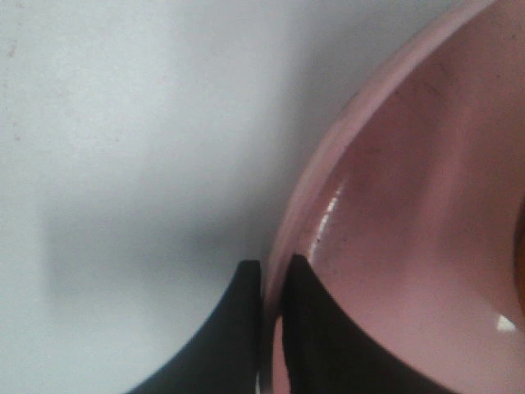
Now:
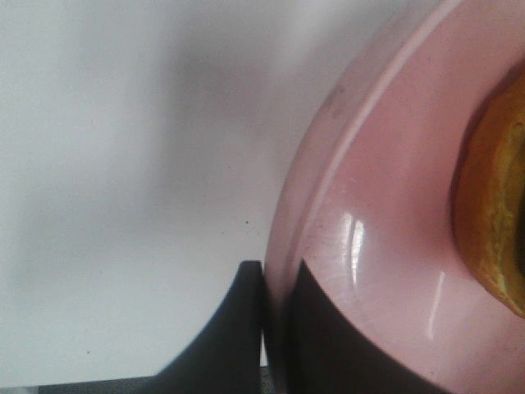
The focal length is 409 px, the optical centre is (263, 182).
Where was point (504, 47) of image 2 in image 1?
out of view
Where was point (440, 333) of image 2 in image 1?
out of view
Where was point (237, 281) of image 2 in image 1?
on the gripper
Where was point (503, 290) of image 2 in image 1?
out of view
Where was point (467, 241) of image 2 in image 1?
out of view
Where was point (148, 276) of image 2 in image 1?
out of view
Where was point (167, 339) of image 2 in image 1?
out of view
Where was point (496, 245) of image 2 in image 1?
out of view
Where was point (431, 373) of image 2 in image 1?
out of view
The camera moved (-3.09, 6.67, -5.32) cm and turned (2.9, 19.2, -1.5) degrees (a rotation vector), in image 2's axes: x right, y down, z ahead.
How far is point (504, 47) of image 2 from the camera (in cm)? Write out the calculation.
Match in image 1: out of view, so can't triangulate
Estimated depth ≈ 12.5 cm
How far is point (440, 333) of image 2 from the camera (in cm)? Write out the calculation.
Match in image 1: out of view, so can't triangulate
Estimated depth ≈ 15.1 cm
